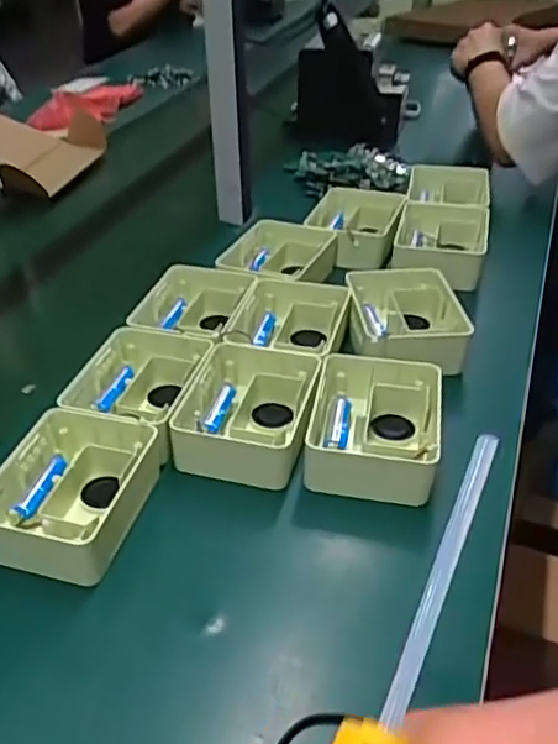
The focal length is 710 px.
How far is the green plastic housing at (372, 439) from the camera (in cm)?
61.4
